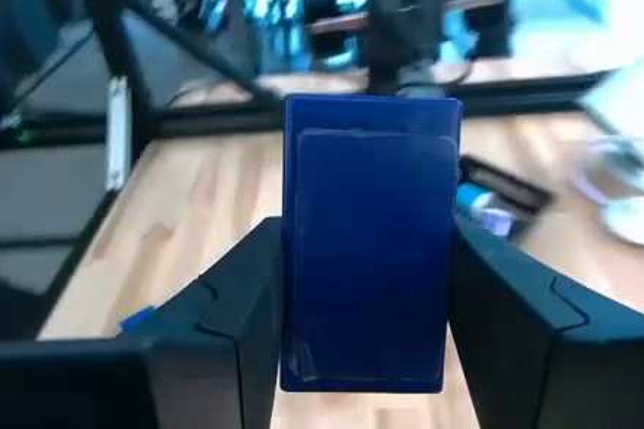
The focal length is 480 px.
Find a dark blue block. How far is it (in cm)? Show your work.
Position in the image: (372, 144)
Edge pixels: (361, 391), (374, 98)
Apparent span = sqrt((374 - 361)^2 + (391 - 98)^2) = 293 px
Actual span: about 6.0 cm
Distance from the camera = focal length * actual span / apparent span = 480 * 6.0 / 293 = 9.8 cm
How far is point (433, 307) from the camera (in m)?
0.096
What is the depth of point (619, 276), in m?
0.440
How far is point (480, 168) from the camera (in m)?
0.520
